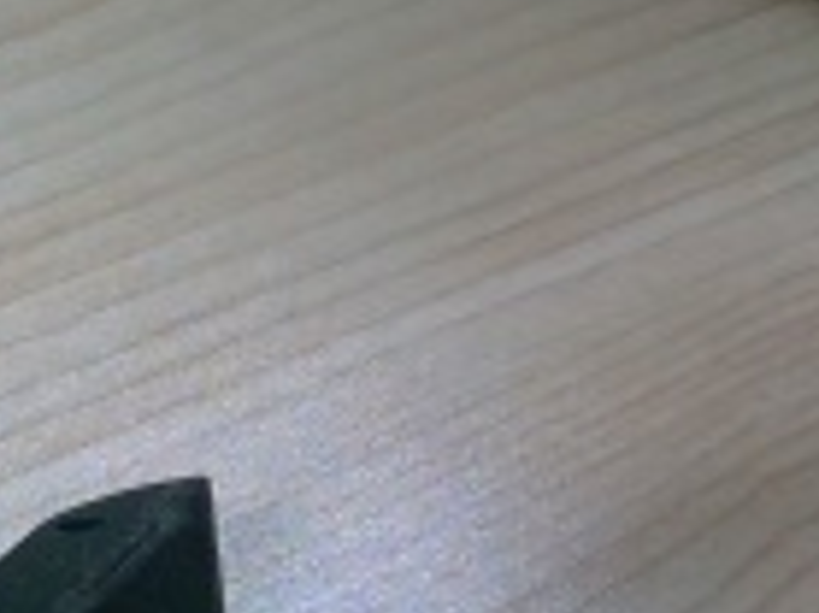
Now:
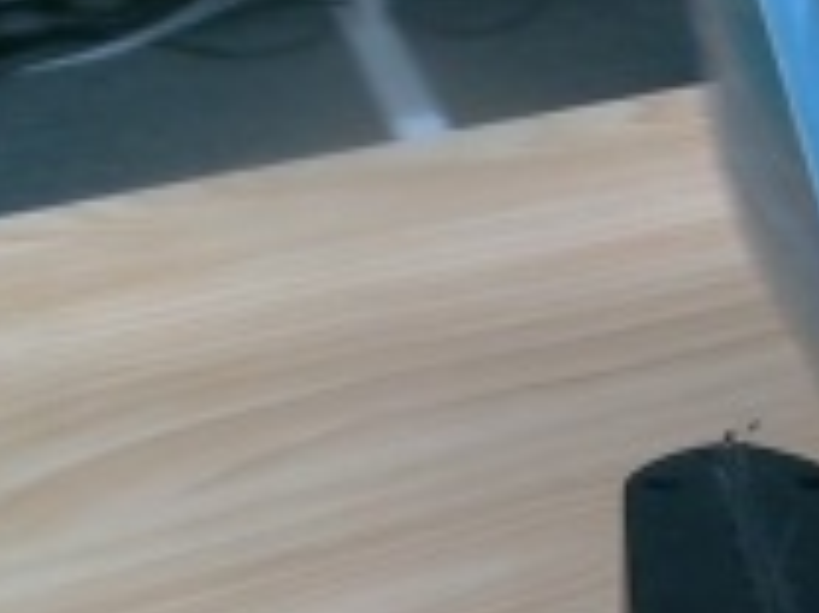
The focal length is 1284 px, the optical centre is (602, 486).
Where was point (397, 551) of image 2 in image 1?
out of view
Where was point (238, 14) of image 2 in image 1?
out of view
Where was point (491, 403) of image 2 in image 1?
out of view
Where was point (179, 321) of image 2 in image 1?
out of view
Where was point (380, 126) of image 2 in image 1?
out of view
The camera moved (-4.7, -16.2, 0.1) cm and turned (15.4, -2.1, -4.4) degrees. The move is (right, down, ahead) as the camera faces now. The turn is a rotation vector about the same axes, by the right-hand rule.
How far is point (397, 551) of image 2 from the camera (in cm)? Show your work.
Match in image 1: out of view, so can't triangulate
Estimated depth ~ 27.8 cm
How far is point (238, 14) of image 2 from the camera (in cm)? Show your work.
Match in image 1: out of view, so can't triangulate
Estimated depth ~ 180.8 cm
